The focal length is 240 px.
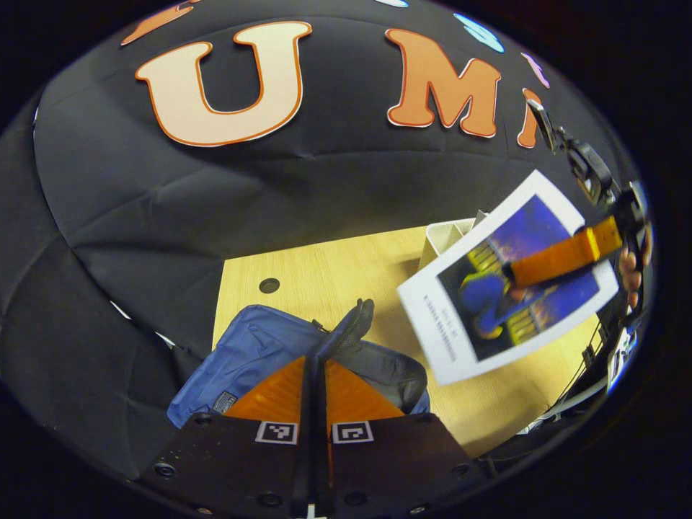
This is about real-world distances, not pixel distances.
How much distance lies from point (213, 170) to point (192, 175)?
0.167 ft

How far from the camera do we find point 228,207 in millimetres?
503

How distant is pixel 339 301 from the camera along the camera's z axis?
0.563 metres

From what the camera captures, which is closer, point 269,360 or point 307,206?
point 269,360

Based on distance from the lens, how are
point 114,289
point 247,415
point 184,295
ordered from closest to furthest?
point 247,415 < point 114,289 < point 184,295

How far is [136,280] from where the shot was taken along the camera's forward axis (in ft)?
1.498

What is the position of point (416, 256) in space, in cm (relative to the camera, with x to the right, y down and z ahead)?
(21.5, -0.9, 67.8)

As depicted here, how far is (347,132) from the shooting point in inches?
16.50

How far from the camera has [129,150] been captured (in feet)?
0.859

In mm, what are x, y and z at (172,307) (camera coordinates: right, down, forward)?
(-572, 184, 596)

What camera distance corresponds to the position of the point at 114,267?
1.257ft

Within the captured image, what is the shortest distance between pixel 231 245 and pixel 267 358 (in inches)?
16.87

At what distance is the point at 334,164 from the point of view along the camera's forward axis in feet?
1.581

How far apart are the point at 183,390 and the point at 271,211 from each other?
0.500 metres

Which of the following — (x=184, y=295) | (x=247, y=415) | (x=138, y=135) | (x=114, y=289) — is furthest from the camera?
(x=184, y=295)

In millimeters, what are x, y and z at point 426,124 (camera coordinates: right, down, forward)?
(204, -354, 430)

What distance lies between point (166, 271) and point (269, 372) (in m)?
0.480

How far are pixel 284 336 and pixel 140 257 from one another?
0.475 m

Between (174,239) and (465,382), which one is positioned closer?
(465,382)

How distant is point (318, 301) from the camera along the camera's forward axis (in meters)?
0.563

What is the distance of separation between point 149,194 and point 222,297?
37.6 centimetres

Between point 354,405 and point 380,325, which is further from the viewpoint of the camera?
point 380,325

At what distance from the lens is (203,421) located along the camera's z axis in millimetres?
52
